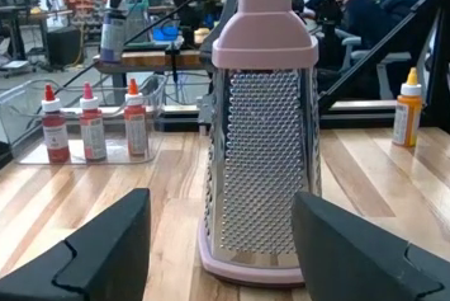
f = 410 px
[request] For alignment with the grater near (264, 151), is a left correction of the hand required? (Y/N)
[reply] N.
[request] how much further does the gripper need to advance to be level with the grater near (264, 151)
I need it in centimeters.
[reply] 20.7 centimeters.
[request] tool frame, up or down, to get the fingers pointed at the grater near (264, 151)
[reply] Down.
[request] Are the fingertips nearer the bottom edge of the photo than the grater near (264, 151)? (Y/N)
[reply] Y.
